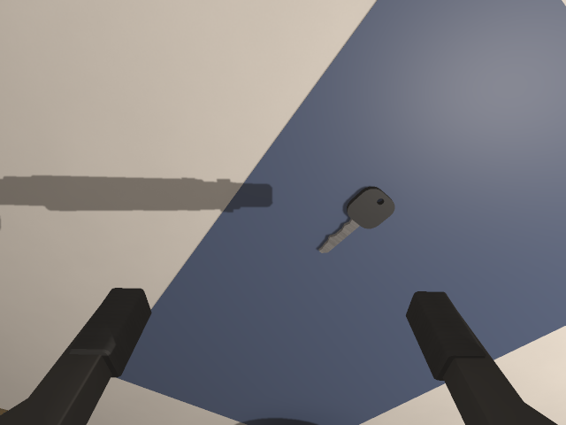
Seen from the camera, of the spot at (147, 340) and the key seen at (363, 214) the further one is the spot at (147, 340).
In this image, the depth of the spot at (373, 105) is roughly 0.131 m.
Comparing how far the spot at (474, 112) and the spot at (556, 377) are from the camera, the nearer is the spot at (474, 112).
